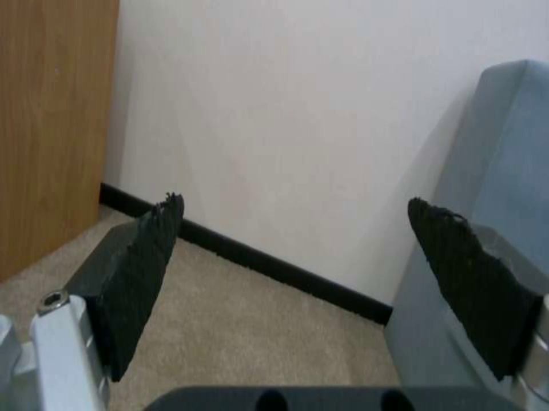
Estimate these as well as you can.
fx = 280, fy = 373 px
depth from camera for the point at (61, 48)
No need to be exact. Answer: Somewhere near 0.49 meters.
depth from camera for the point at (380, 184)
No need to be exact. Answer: Somewhere near 0.73 meters.
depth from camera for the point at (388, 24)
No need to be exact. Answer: Somewhere near 0.65 meters.
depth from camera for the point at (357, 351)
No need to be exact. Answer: Somewhere near 0.68 meters.
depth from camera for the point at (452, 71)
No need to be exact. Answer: Somewhere near 0.66 meters.
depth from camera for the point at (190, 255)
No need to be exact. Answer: Somewhere near 0.74 meters.
